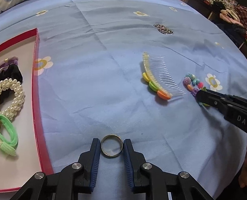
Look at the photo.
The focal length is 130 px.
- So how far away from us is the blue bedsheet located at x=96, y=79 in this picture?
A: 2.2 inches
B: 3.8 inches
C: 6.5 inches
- C: 6.5 inches
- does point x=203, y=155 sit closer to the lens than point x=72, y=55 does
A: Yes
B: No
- A: Yes
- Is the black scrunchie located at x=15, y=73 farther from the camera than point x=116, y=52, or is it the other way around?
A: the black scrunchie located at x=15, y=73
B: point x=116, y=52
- B: point x=116, y=52
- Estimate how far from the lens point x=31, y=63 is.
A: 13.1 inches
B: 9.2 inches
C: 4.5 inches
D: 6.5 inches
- D: 6.5 inches
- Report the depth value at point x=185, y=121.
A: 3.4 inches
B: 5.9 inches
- B: 5.9 inches
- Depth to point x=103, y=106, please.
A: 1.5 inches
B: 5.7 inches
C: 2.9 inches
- B: 5.7 inches
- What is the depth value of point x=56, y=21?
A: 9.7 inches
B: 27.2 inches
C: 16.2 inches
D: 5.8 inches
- A: 9.7 inches
